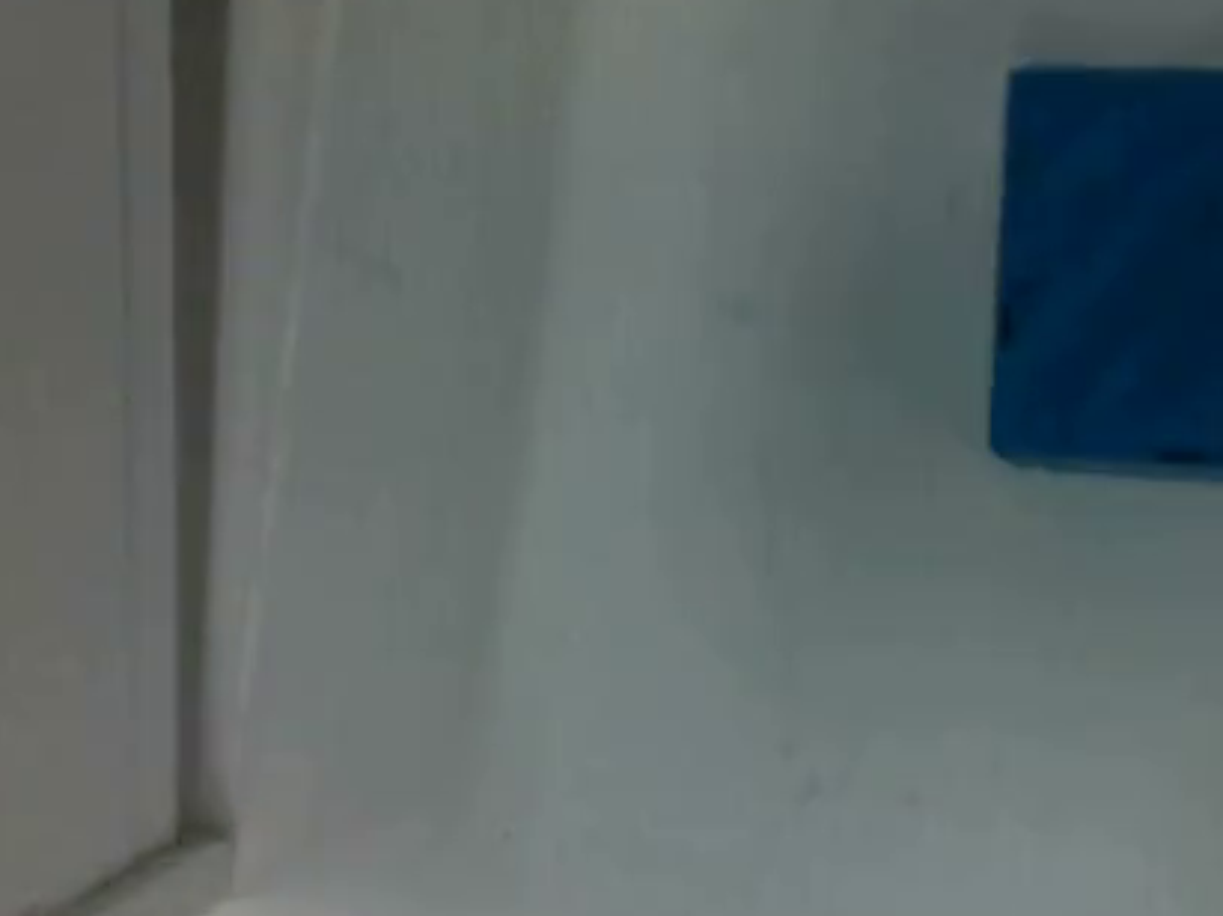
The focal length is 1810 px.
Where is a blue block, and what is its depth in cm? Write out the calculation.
Pixel: (1200, 269)
Endpoints: (1185, 472), (1204, 68)
Size in pixels = √((1204 − 1185)² + (472 − 68)²) = 404 px
Actual size ≈ 5.2 cm
Distance = focal length × actual size ÷ size in pixels = 1810 × 5.2 ÷ 404 = 23.3 cm
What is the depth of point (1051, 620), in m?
0.292
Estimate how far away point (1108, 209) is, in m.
0.236
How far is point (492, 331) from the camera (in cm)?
30.5
